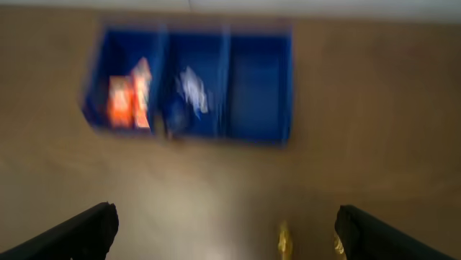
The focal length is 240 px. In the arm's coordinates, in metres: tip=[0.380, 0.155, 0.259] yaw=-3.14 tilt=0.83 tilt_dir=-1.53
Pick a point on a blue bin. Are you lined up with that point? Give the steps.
Blue bin: at (240, 63)
Going straight down, the gripper lands at: (237, 211)
Error right in the image ≈ 0.002 m
Error up in the image ≈ 0.254 m
Image right, in the arm's axes = (cos(yaw), sin(yaw)) = (cos(-3.14), sin(-3.14)) = (-1.000, -0.002)
Image up, in the arm's axes = (-sin(yaw), cos(yaw)) = (0.002, -1.000)
Move = error right * image right + error up * image up = 0.002 * (-1.000, -0.002) + 0.254 * (0.002, -1.000) = (-0.001, -0.254) m
Goal = tip + move = (0.380, 0.155) + (-0.001, -0.254) = (0.379, -0.099) m
Length of the move = sqrt((-0.001)^2 + (-0.254)^2) = 0.254 m
Lined up (within 0.02 m)? 0.254 >= 0.02, so no
